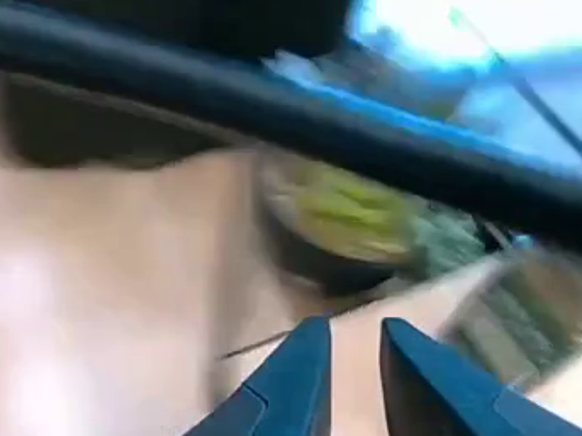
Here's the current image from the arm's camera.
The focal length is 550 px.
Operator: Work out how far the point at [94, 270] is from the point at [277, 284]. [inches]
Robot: approx. 4.0 inches
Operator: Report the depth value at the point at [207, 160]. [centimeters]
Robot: approx. 37.0 centimeters
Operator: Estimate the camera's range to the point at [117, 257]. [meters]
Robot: approx. 0.308 meters
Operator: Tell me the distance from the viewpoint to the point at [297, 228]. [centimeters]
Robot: approx. 28.6 centimeters
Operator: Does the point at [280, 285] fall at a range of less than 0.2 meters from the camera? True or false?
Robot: false
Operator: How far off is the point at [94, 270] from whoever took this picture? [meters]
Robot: approx. 0.300 meters
